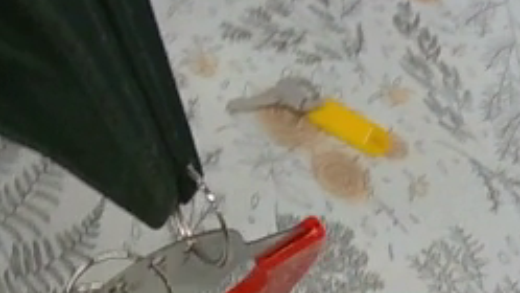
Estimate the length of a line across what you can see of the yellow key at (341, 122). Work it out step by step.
Actual span: about 4.3 cm
Edge pixels: (315, 108), (389, 148)
Apparent span = sqrt((389 - 315)^2 + (148 - 108)^2) = 84 px
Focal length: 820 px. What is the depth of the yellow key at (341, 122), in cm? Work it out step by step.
Distance = focal length * actual span / apparent span = 820 * 4.3 / 84 = 42.0 cm
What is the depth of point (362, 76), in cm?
45.3
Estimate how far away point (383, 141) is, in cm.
42.7
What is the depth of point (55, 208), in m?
0.342
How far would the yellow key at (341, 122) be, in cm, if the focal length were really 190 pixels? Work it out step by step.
Distance = focal length * actual span / apparent span = 190 * 4.3 / 84 = 9.7 cm
